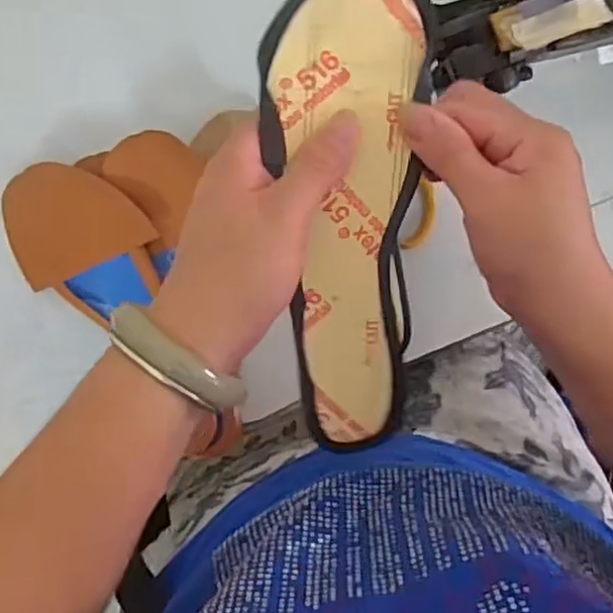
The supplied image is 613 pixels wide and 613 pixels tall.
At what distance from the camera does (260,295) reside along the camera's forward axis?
0.983 feet

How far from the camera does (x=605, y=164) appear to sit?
1.932 feet

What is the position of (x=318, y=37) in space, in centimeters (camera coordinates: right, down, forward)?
(0.5, -11.9, 29.7)

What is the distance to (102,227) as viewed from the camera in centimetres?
53.3

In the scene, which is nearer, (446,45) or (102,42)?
(446,45)

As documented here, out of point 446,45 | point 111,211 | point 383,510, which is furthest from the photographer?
point 111,211

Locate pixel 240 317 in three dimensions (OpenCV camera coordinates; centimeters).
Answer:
(-2.8, 0.4, 30.0)

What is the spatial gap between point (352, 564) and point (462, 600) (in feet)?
0.18

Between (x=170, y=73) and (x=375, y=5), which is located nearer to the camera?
(x=375, y=5)

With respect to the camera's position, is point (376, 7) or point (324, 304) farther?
point (324, 304)

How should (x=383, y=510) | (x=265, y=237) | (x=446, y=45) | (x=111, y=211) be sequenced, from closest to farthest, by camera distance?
(x=265, y=237) → (x=383, y=510) → (x=446, y=45) → (x=111, y=211)

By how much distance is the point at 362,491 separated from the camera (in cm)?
35.3

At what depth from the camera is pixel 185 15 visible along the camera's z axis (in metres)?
0.55

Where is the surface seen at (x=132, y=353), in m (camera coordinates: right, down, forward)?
(-0.074, 0.019, 0.298)

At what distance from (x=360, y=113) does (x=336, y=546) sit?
0.637 ft

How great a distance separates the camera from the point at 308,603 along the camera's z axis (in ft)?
0.92

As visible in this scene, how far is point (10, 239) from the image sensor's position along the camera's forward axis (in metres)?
0.54

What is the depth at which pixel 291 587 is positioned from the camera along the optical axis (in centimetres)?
29.3

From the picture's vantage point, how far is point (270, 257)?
0.29 m

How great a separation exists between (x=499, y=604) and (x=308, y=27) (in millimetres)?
241

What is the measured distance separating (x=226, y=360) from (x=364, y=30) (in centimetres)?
15.7

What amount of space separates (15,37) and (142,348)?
0.37 m

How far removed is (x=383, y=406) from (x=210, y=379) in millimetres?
108
